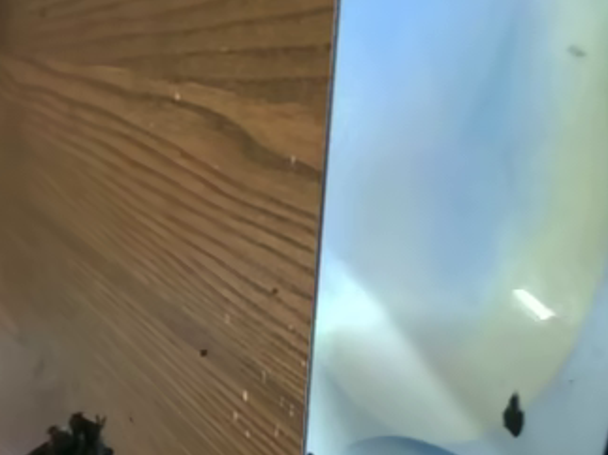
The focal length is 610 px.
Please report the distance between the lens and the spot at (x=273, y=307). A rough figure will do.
6 inches.
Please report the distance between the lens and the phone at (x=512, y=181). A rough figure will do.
3 inches.
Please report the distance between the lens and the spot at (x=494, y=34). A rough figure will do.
3 inches.
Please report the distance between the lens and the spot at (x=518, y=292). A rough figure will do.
3 inches.
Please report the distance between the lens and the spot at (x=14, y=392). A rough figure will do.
17 inches.
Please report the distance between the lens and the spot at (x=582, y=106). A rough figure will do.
3 inches.
